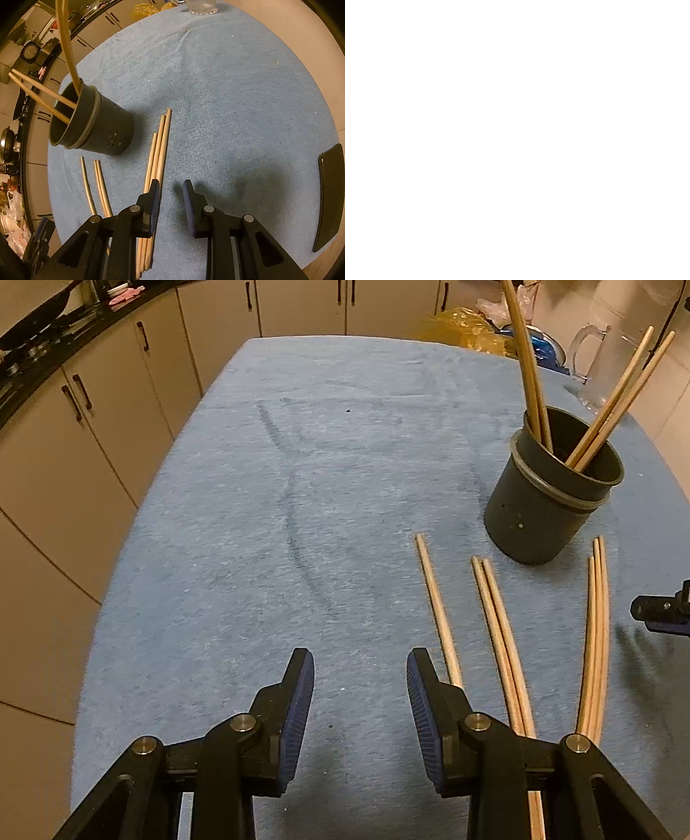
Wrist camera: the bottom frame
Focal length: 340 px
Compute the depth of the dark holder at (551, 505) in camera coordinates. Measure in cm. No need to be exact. approximately 19 cm
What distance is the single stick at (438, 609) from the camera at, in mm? approximately 216 mm
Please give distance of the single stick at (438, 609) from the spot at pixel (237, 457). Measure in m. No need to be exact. approximately 0.22 m
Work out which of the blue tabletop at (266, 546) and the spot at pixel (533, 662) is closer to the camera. the spot at pixel (533, 662)
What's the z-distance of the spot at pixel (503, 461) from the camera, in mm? approximately 303 mm
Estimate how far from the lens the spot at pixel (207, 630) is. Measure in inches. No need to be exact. approximately 8 in
